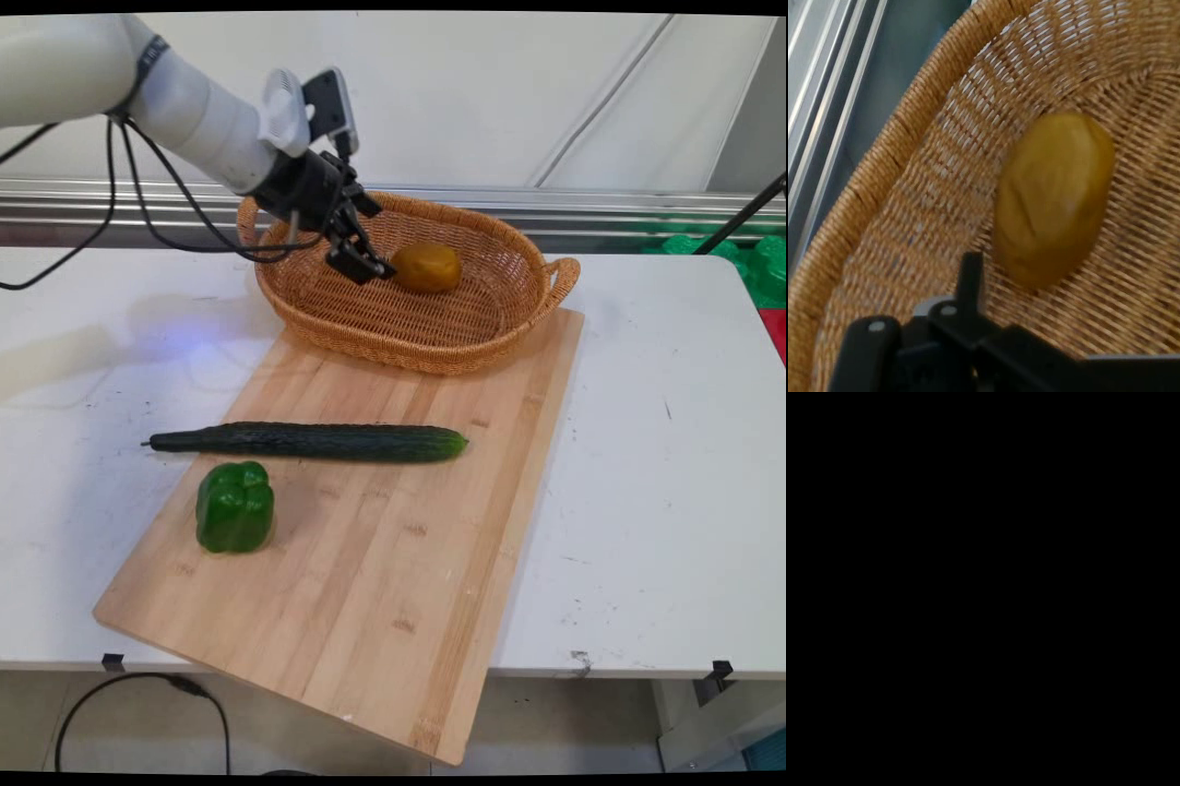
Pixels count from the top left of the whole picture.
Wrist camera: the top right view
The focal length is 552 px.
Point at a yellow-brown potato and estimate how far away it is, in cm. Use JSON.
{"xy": [1054, 197], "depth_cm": 25.7}
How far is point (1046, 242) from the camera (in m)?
0.258
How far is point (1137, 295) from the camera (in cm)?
28.3
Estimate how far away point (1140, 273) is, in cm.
28.6
